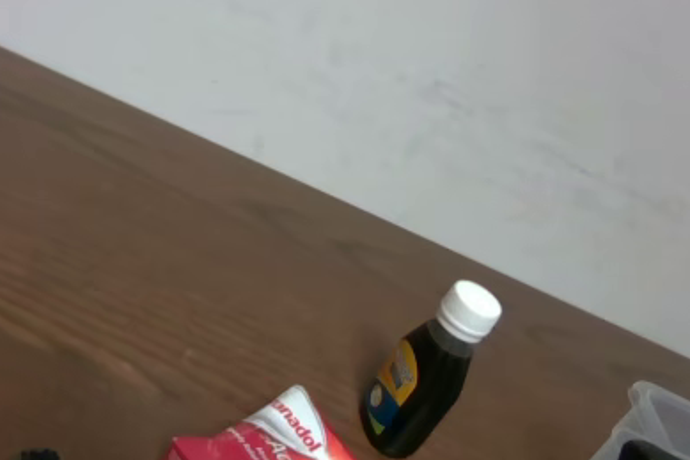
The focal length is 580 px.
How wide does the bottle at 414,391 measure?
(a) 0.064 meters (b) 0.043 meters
b
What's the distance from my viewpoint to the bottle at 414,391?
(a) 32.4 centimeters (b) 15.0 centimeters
a
